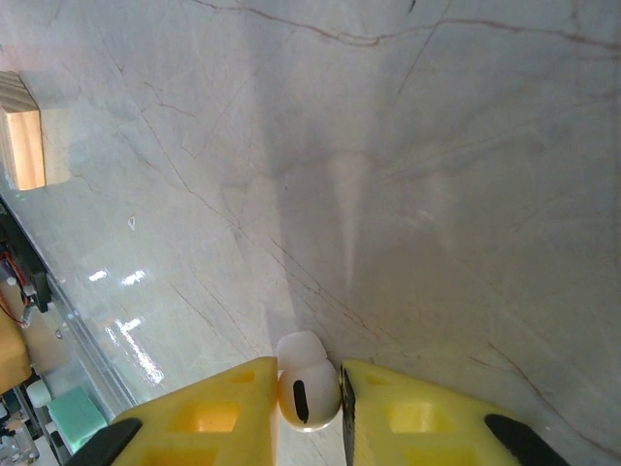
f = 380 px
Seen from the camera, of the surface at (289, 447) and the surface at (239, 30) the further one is the surface at (289, 447).
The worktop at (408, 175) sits 6 cm from the camera.
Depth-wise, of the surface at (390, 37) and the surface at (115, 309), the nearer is the surface at (390, 37).
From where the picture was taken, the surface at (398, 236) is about 7 cm away.
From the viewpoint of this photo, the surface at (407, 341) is 8 cm away.
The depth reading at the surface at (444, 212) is 6 cm.
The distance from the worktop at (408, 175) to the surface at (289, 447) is 10 cm.
